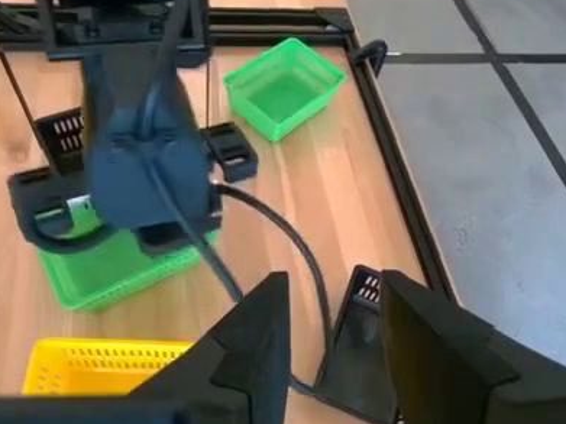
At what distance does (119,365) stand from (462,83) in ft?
7.020

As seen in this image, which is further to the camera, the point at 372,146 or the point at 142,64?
the point at 372,146

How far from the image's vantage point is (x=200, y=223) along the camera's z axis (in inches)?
10.99

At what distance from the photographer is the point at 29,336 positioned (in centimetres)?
49.7

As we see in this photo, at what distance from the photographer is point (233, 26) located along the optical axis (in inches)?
31.29

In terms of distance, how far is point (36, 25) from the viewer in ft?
2.306

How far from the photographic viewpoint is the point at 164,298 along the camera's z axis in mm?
538

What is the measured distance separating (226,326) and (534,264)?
1890mm

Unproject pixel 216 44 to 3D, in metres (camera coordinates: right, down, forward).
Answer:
(-0.109, -0.275, 0.772)

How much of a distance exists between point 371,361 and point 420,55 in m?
2.029

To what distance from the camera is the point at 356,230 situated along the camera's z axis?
2.051ft

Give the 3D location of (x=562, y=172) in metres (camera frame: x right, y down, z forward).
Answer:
(1.202, -0.168, 1.982)

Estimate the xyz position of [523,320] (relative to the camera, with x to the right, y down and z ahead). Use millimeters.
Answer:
(820, 370, 1573)

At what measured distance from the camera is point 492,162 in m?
1.945

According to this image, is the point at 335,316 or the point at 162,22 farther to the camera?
the point at 335,316

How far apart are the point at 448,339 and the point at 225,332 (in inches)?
1.35

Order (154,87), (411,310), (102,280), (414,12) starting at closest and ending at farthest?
(411,310) → (154,87) → (102,280) → (414,12)

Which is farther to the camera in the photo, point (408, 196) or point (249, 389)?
point (408, 196)

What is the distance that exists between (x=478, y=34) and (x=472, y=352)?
8.943 ft

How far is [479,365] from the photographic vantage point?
0.063 meters

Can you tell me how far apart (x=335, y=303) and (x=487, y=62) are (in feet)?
7.070

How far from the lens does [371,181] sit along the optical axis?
672 mm

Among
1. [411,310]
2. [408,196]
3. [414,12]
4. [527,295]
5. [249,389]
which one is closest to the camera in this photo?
[249,389]
